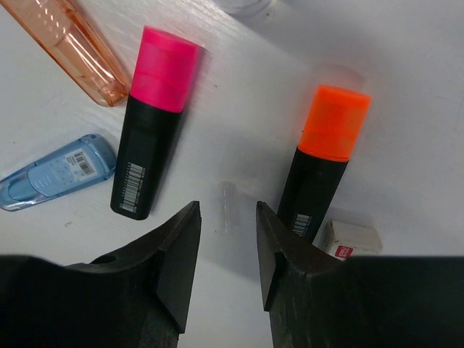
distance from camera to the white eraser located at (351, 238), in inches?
I'd say 6.3 inches.
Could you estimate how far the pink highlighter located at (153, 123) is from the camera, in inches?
I'd say 5.5 inches.
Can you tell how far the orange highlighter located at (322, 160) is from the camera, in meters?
About 0.141 meters from the camera.
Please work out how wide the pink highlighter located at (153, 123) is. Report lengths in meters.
It measures about 0.027 meters.
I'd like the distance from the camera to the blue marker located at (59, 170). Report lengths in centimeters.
Depth: 15.7 centimeters.
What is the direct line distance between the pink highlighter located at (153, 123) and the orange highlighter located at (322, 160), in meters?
Around 0.086 meters.
